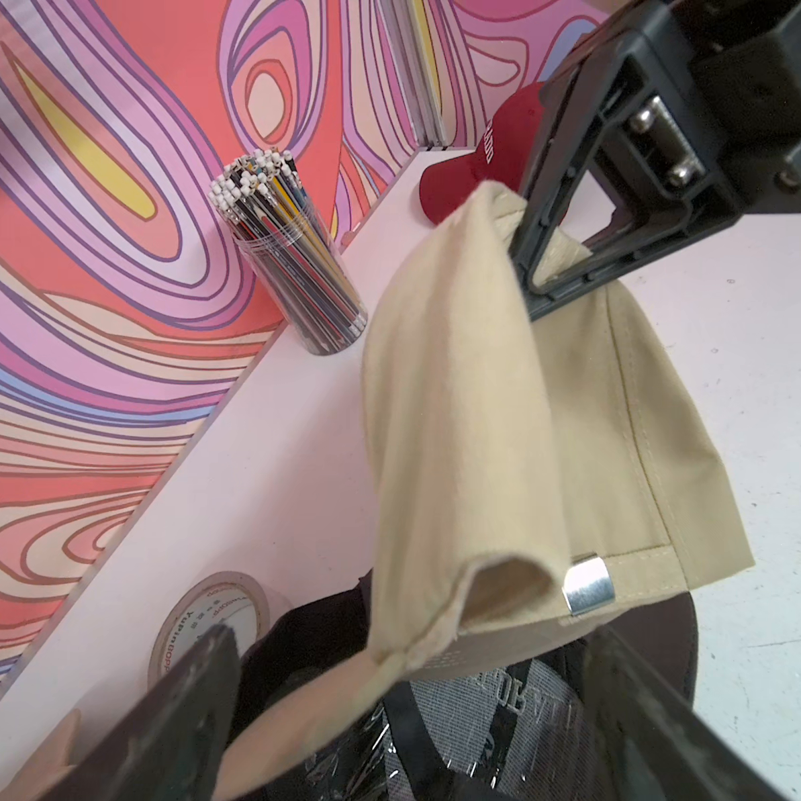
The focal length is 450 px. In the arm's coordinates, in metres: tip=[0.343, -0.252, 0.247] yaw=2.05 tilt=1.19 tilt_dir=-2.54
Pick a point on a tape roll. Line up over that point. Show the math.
Tape roll: at (229, 599)
Where the gripper would land: (524, 747)
Offset right in the picture ≈ -0.215 m
Offset up in the picture ≈ 0.095 m
Picture right, in the arm's axes = (cos(yaw), sin(yaw)) = (cos(2.05), sin(2.05)) = (-0.461, 0.887)
Picture up, in the arm's axes = (-sin(yaw), cos(yaw)) = (-0.887, -0.461)
Move = offset right · picture right + offset up · picture up = -0.215 · (-0.461, 0.887) + 0.095 · (-0.887, -0.461) = (0.015, -0.234) m
Goal = tip + move = (0.343, -0.252) + (0.015, -0.234) = (0.358, -0.486) m
Length of the move = √(0.015² + (-0.234)²) = 0.234 m
Already lined up (within 0.02 m)? 0.234 ≥ 0.02, so no
